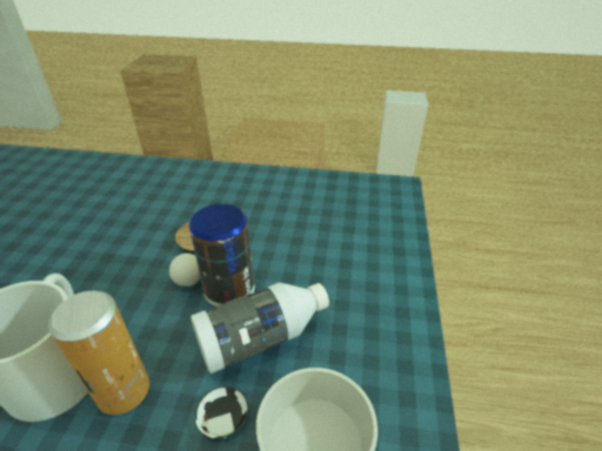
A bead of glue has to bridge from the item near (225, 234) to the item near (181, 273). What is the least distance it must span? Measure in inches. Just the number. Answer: 0.2
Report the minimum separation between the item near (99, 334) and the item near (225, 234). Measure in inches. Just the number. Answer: 4.3
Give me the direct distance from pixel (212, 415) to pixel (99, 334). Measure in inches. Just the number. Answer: 5.8
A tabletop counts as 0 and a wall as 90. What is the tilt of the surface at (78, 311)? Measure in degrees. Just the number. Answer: 0
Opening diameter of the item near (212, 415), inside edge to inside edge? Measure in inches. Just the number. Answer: 1.9
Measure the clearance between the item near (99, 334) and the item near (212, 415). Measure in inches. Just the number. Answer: 2.3
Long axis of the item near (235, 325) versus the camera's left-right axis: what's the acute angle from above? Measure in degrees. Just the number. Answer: 27
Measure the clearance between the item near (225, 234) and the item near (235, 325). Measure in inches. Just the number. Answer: 0.9
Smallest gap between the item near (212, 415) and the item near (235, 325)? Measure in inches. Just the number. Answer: 0.6
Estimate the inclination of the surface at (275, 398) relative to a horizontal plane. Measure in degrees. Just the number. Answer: 83
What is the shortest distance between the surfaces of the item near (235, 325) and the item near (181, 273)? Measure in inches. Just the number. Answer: 3.0
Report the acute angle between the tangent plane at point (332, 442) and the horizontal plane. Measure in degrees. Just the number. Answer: 0
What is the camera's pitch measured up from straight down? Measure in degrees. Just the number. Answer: 50
